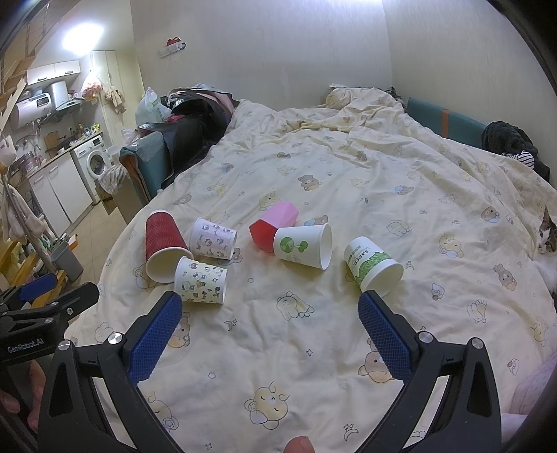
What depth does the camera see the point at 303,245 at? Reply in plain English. In camera coordinates, the point at 303,245 has a depth of 0.311 meters.
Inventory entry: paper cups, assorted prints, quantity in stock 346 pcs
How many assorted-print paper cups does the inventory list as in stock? 346 pcs
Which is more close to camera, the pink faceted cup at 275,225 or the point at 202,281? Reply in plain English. The nearer to the camera, of the pink faceted cup at 275,225 and the point at 202,281, is the point at 202,281.
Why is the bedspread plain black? It isn't; it's cream with cartoon animals.
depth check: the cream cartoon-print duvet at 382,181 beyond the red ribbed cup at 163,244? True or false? True
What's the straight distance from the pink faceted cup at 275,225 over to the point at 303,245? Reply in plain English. The point at 303,245 lies at a distance from the pink faceted cup at 275,225 of about 0.069 meters.
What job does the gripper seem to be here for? Probably picking up or gathering the cups.
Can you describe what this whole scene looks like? Several cups in different colours and prints lie on their sides on a rumpled, cream bedspread with cartoon animals on it. Black and blue gripper fingers reach in from the bottom of the view. A kitchen area with white cabinets and a washing machine is visible on the left, and plain pale walls are behind the bed.
